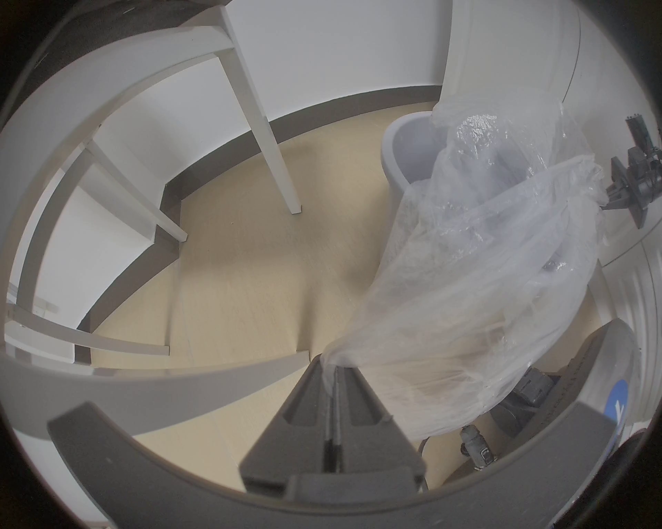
Query: depth from camera for the surface at (206, 145)
Result: The distance between the lens and the surface at (206, 145) is 453 mm.
Query: Out of the surface at (207, 121) and the surface at (243, 353), which is closer in?
Result: Comparing the surface at (207, 121) and the surface at (243, 353), the smaller distance from the camera belongs to the surface at (243, 353).
Query: farther from camera: the surface at (189, 125) than the surface at (274, 351)?
Result: Yep
Query: Which is further into the scene, the surface at (260, 411) or the surface at (250, 136)?
Result: Of the surface at (260, 411) and the surface at (250, 136), the camera is farther from the surface at (250, 136).
Query: Checking: how far is the surface at (189, 125) from the surface at (260, 411)?
Result: The segment joining the surface at (189, 125) and the surface at (260, 411) has a length of 777 mm.
